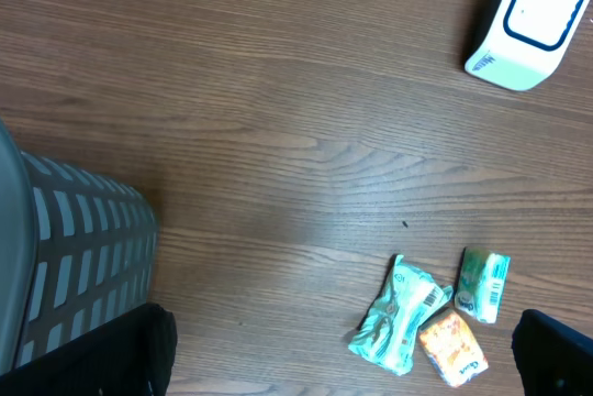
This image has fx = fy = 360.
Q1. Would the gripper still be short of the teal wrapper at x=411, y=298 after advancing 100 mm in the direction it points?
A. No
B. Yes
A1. B.

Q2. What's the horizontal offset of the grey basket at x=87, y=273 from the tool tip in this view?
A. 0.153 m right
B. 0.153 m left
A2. B.

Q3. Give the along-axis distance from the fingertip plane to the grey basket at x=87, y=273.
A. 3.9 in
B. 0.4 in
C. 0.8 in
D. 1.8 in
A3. A.

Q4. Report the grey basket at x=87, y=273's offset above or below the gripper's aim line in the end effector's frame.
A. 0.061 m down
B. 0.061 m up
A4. A.

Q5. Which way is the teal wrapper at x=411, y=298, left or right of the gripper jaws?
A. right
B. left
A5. A.

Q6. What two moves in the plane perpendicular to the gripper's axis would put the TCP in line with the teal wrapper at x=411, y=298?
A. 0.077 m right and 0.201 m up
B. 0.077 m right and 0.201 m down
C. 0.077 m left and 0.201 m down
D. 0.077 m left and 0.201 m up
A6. B.

